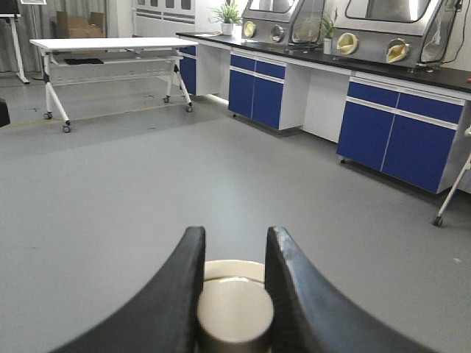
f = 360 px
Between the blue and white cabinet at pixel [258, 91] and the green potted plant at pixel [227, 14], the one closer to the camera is the blue and white cabinet.
